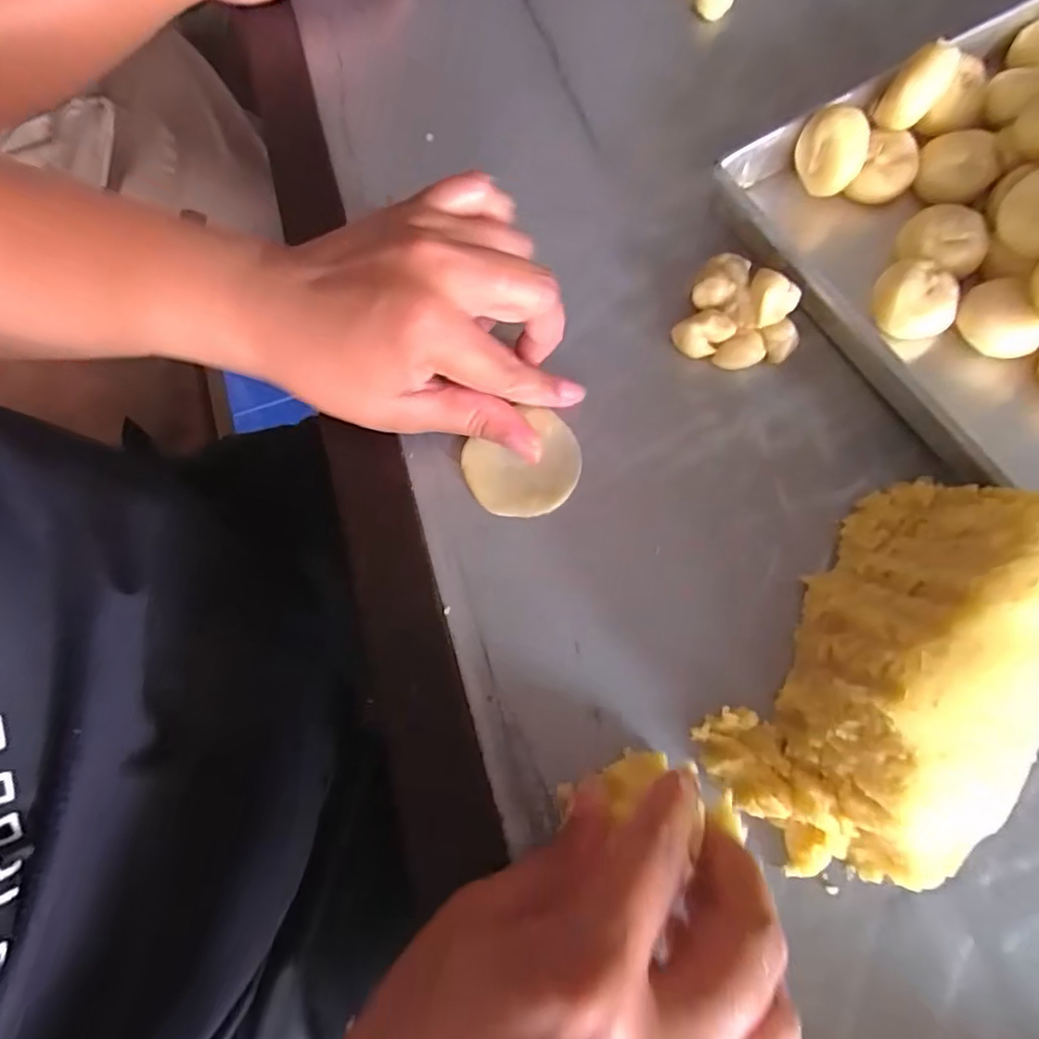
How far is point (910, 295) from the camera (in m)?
0.292
